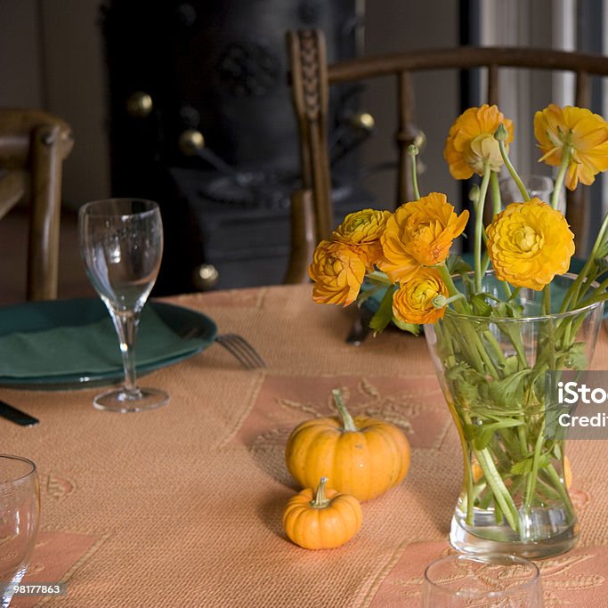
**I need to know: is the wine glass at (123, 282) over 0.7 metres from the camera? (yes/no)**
Yes

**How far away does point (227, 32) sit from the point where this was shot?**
Roughly 3.01 metres from the viewpoint.

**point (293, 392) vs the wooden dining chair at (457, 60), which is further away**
The wooden dining chair at (457, 60) is farther.

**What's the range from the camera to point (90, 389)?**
About 1.45 metres.

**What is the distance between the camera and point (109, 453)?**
Somewhere near 1.32 metres.

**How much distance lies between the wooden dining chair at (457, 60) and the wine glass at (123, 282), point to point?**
Looks like 0.71 metres.

